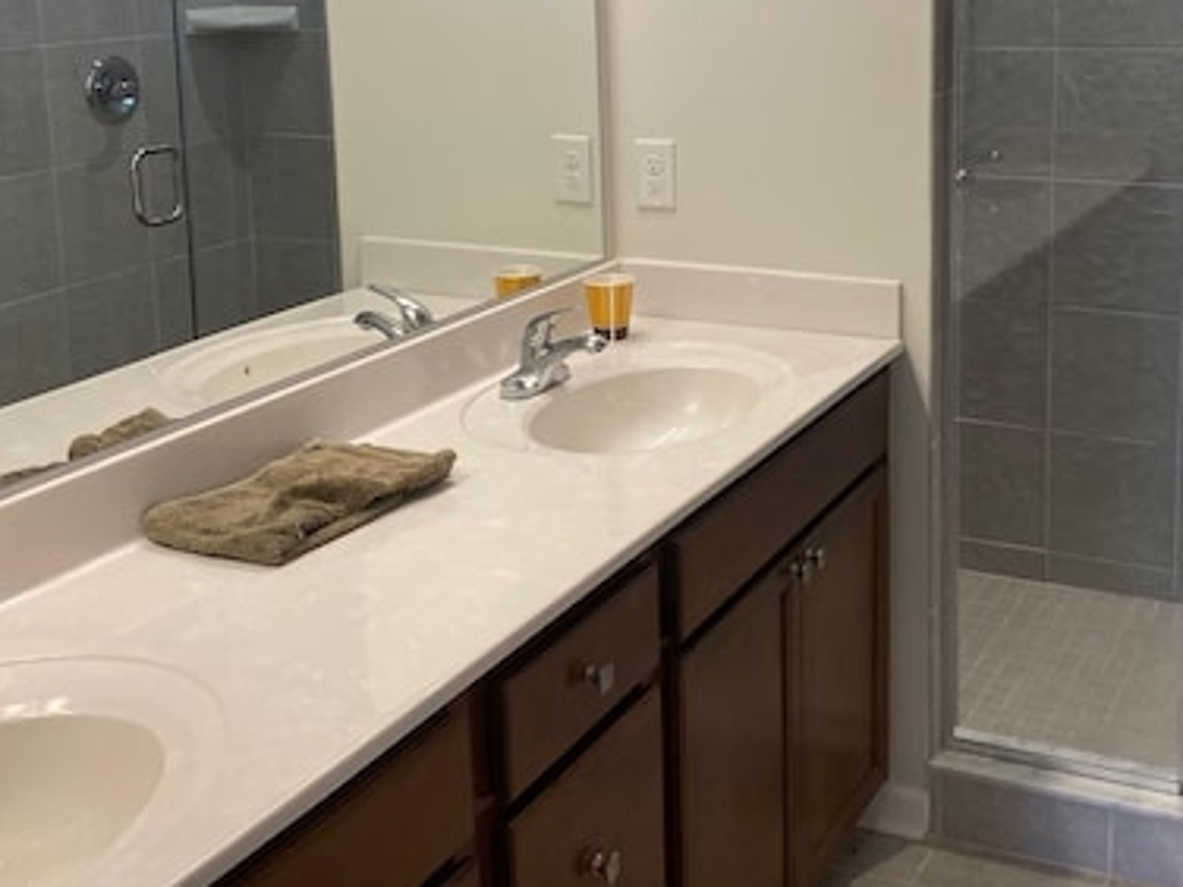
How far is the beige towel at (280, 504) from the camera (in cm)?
173.9
